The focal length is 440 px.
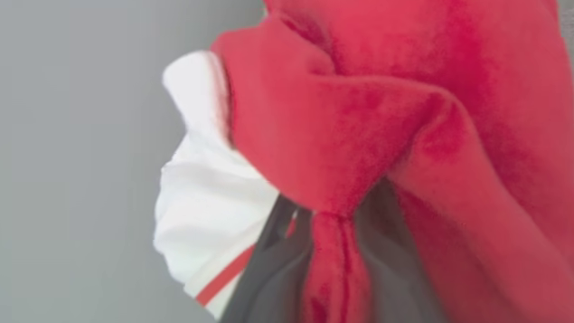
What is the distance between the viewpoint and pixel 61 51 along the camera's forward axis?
0.397 m

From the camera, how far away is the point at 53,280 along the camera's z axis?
399 millimetres

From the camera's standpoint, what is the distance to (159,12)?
49.2 centimetres

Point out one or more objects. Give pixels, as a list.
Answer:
- jersey T-shirt [431, 60]
- white sleeve [201, 195]

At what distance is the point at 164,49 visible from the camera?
50.0cm

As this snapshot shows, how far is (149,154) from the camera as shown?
0.483 metres

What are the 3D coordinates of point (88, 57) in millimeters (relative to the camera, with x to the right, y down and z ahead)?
(-175, -93, 420)

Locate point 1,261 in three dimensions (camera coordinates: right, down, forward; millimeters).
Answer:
(-211, 74, 362)

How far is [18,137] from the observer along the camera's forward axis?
37.2cm

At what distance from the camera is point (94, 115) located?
16.90 inches

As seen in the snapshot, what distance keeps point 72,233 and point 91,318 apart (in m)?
0.077

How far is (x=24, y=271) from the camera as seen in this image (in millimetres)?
378

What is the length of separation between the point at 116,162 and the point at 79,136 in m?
0.046
